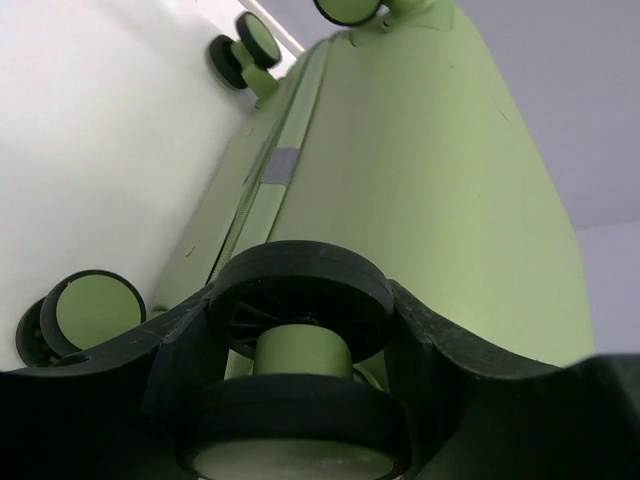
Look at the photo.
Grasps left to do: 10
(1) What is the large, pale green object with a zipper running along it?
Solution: A suitcase
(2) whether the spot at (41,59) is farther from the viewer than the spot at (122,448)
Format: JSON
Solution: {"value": true}
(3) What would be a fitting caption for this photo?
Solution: Green suitcase seen from its wheels
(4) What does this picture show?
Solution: A close-up, low-angle view of a light green wheeled suitcase with black-rimmed wheels, with dark gripper parts along the bottom edge.
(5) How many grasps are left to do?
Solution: 10 grasps
